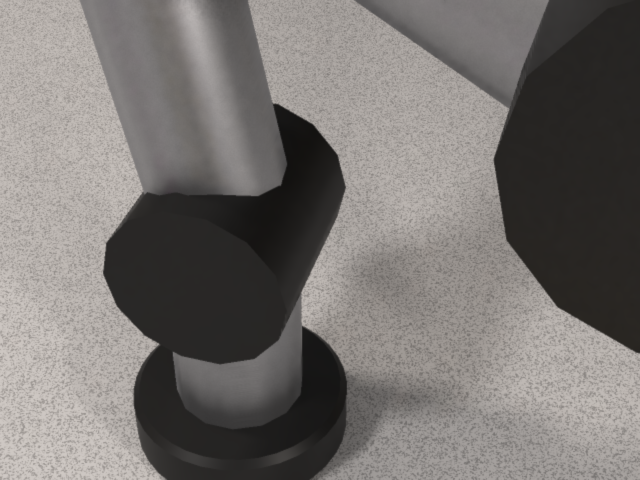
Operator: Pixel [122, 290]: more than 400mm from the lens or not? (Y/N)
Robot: Y
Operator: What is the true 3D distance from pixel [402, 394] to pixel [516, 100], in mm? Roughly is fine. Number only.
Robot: 481
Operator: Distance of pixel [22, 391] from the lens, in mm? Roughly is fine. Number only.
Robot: 693
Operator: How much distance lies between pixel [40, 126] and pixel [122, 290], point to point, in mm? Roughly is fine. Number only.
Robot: 415
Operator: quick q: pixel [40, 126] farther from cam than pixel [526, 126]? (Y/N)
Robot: Y
